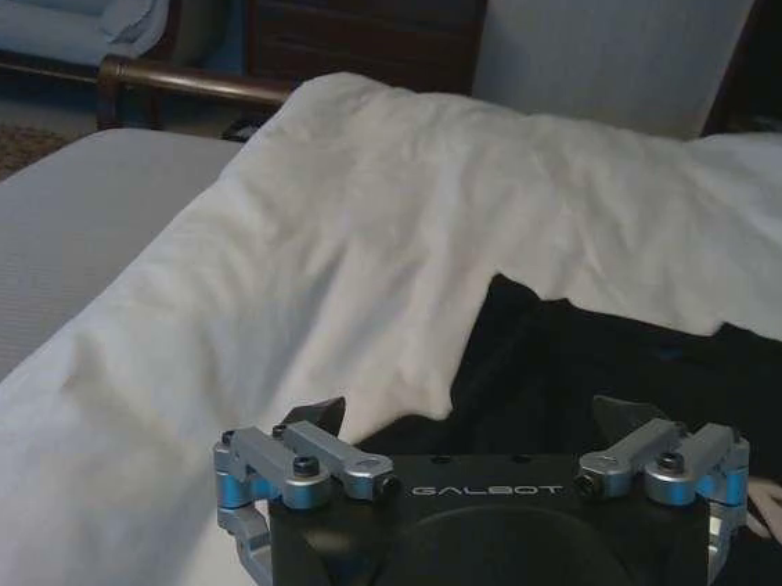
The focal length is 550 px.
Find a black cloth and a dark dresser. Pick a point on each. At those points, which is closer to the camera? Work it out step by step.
Black cloth: at (539, 358), depth ≈ 42.7 cm
Dark dresser: at (325, 13), depth ≈ 260.0 cm
Compare the depths: 42.7 < 260.0
Closer: black cloth
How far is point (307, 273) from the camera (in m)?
0.508
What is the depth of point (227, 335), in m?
0.408
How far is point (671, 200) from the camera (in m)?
0.940
